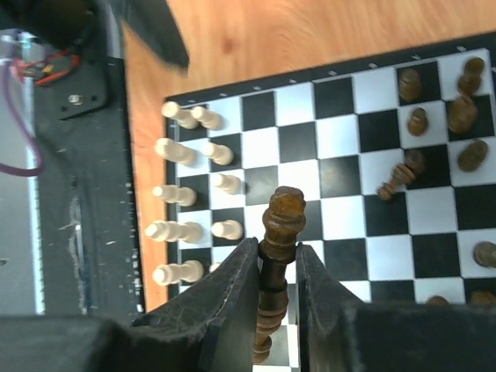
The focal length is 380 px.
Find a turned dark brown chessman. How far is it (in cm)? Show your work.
Location: (409, 169)
Edges: (383, 198), (421, 153)
Size in the image = sqrt((421 - 383)^2 + (198 - 153)^2) = 59 px
Actual size: about 4.1 cm
Distance = focal length * actual size / size in the image = 380 * 4.1 / 59 = 26.4 cm
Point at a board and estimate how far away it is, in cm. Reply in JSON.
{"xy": [318, 138], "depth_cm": 29.8}
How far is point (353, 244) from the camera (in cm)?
28.2
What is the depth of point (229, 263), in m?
0.115
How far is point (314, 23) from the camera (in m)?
0.326
